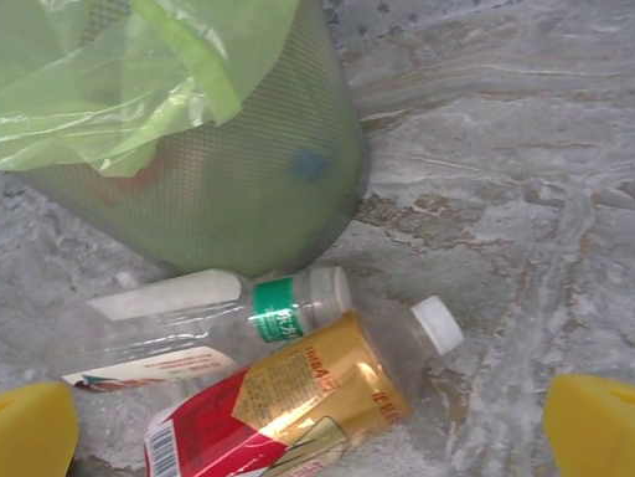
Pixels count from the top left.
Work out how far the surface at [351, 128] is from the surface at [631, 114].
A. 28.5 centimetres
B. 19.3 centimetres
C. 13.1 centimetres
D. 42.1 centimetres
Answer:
B.
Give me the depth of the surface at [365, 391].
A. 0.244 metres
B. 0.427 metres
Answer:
A.
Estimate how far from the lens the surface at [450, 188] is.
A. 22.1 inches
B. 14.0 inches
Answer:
B.
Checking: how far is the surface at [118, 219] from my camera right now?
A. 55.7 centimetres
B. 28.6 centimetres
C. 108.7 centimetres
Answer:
B.
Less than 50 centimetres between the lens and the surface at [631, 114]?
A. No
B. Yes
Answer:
B.
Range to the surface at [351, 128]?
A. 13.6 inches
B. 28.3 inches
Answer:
A.
